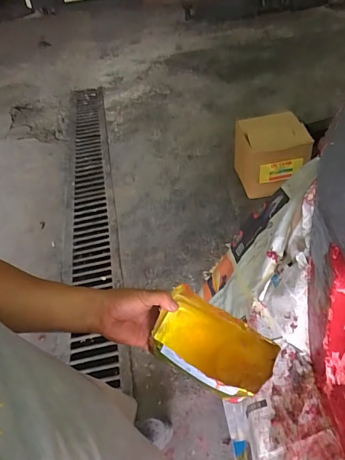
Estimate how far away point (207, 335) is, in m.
0.495
